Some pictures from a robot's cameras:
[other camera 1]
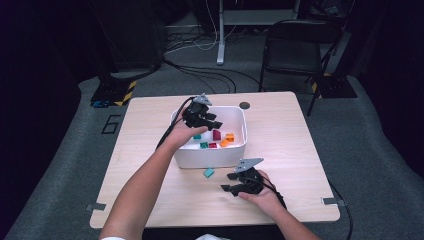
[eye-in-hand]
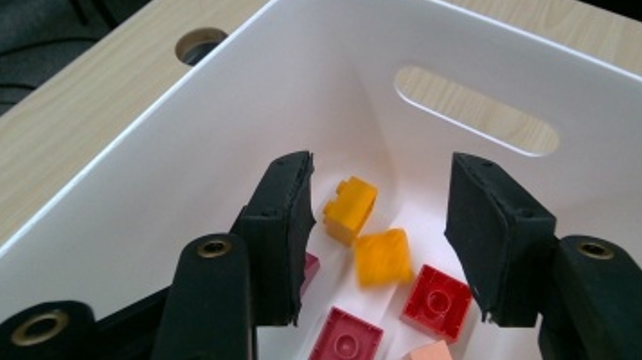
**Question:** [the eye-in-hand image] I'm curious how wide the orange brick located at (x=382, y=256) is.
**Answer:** 3.3 cm

